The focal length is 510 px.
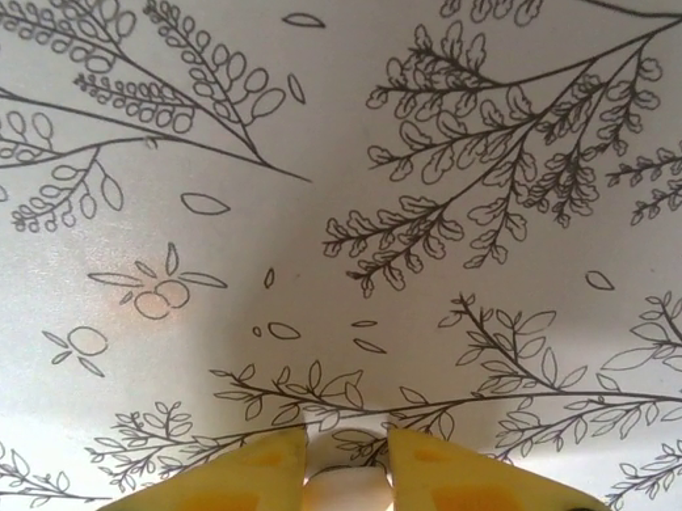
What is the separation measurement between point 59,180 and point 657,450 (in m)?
0.11

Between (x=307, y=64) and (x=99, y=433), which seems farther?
(x=99, y=433)

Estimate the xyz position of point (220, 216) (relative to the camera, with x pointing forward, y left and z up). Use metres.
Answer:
(0.072, 0.017, 0.005)

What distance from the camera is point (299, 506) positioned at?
0.07 meters

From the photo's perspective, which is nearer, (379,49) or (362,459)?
(379,49)

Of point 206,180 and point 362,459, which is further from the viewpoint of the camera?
point 362,459

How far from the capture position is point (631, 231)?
7.6cm

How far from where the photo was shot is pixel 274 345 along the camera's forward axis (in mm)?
82

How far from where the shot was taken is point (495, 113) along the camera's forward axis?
0.07 metres

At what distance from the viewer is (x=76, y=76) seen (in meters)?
0.06

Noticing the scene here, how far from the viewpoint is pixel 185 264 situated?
2.95 inches

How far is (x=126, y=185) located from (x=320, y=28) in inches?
1.30

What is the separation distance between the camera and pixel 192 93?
0.212 ft

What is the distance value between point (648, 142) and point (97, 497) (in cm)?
11.0

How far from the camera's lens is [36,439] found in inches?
3.47

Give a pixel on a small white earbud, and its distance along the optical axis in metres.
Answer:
[346, 506], 0.093 metres

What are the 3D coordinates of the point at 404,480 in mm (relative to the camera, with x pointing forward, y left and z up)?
(71, -9, -31)
